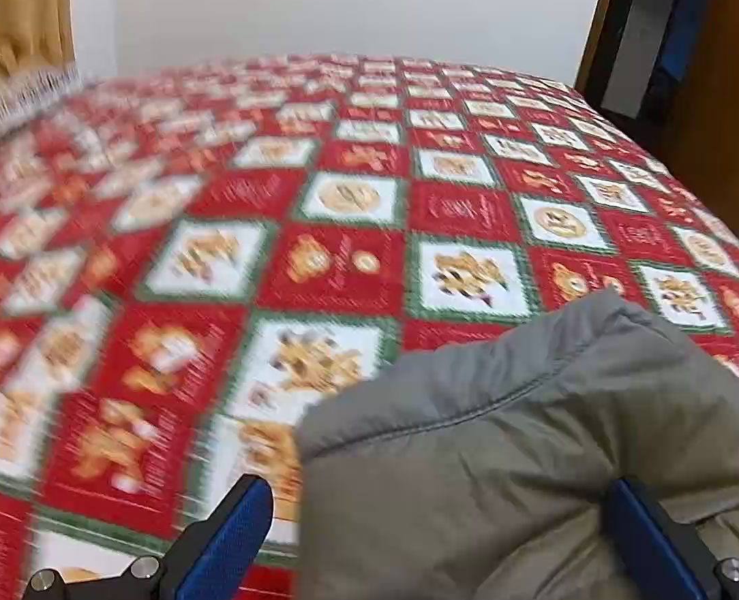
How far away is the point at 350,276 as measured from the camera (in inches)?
10.70

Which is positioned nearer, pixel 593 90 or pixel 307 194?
pixel 307 194

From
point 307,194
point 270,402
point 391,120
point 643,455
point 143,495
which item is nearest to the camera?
point 643,455

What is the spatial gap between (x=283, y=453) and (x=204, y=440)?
0.040 metres

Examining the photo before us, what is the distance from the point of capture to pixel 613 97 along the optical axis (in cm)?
315.7

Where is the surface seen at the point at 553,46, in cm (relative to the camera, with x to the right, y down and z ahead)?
(84.8, -132.6, 169.4)

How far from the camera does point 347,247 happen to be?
0.297m

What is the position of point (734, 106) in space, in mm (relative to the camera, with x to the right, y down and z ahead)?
(1822, -1141, 1407)

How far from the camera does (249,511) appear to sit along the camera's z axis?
9.2 centimetres

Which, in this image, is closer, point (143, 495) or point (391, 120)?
point (143, 495)

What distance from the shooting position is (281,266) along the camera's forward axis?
0.911 ft

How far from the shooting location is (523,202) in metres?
0.372

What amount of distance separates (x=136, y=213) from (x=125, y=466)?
261 millimetres

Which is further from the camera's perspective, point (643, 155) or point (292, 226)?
point (643, 155)

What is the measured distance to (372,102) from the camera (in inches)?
24.40

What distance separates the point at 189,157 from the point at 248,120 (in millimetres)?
132

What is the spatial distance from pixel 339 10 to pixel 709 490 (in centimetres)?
213.4

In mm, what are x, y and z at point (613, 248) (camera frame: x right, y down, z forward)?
(213, -52, 326)

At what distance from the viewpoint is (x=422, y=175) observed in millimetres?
397

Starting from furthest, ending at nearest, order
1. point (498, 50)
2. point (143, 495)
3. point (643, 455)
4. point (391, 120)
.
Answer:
point (498, 50) > point (391, 120) > point (143, 495) > point (643, 455)

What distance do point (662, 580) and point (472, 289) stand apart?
0.223 m

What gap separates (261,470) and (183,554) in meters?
0.104

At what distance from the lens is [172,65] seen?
175.6cm
